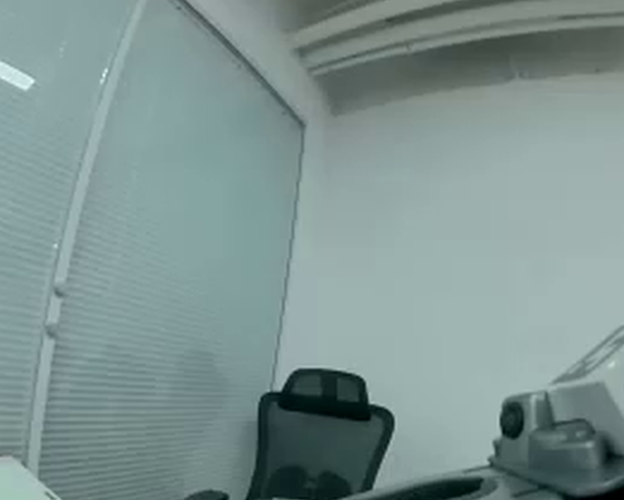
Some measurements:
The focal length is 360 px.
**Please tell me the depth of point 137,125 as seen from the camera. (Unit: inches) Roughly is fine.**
I'd estimate 42 inches.

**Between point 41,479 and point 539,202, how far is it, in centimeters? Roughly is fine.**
222 centimeters

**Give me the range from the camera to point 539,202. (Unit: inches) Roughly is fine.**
I'd estimate 67 inches.

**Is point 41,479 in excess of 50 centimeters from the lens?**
yes

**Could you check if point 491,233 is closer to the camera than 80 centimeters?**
no

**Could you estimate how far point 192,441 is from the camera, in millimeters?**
It's about 1131 millimeters away.

